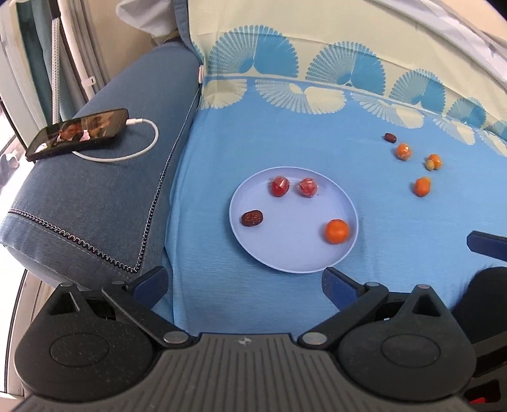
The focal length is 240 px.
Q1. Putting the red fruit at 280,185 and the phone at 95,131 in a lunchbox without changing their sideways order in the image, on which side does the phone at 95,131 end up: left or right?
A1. left

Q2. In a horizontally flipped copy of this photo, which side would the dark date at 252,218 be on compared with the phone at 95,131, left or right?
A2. left

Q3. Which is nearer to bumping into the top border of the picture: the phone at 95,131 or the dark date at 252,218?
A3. the phone

